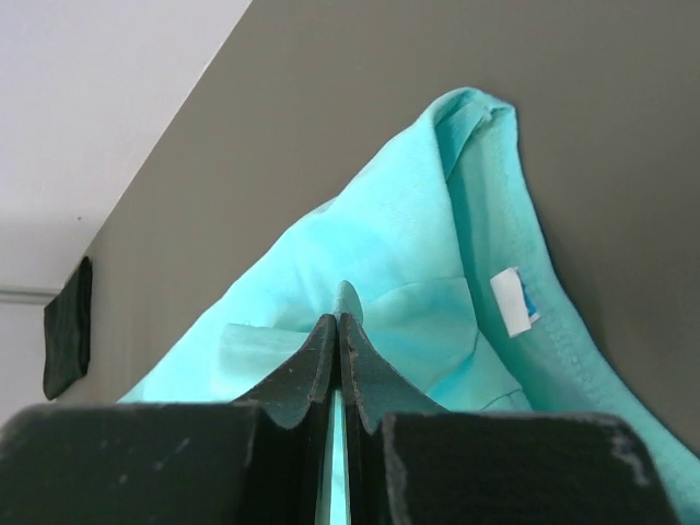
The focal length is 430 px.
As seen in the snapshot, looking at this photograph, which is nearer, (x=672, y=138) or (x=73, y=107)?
(x=672, y=138)

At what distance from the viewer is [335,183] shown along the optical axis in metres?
0.28

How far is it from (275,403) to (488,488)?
0.05m

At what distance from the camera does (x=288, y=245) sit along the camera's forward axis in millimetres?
272

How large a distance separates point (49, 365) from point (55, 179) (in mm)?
386

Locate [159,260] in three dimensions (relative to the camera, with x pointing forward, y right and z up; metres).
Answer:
(0.497, -0.222, 0.006)

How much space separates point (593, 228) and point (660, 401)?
6.3 cm

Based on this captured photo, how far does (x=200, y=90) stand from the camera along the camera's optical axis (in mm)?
473

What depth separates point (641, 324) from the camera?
0.14 m

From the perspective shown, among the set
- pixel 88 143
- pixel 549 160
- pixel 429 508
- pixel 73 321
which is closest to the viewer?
pixel 429 508

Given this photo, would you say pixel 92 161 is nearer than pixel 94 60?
No

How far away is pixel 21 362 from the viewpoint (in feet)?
2.84

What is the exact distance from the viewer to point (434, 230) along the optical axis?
0.20 metres

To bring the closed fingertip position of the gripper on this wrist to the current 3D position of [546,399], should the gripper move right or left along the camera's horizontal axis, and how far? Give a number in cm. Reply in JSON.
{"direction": "right", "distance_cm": 7.8}

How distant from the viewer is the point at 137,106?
0.51 metres

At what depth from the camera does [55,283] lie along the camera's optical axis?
2.994ft

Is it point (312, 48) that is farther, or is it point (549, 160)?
point (312, 48)

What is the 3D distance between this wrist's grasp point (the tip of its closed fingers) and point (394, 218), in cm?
8.2

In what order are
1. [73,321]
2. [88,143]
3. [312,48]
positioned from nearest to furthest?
[312,48], [88,143], [73,321]

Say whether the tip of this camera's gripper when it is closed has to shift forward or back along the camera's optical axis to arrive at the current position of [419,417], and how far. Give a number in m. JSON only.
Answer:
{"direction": "back", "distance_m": 0.115}

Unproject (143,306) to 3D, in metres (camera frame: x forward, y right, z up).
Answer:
(0.513, -0.248, -0.049)

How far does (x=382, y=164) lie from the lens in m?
0.22

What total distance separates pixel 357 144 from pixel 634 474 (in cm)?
25.3

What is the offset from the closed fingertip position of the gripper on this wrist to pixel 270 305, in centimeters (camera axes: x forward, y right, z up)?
(13.7, -4.9, -0.6)

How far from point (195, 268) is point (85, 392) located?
405mm

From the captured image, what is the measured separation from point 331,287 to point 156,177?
0.40m

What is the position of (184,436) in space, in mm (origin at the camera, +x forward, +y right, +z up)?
(32, -12, -13)
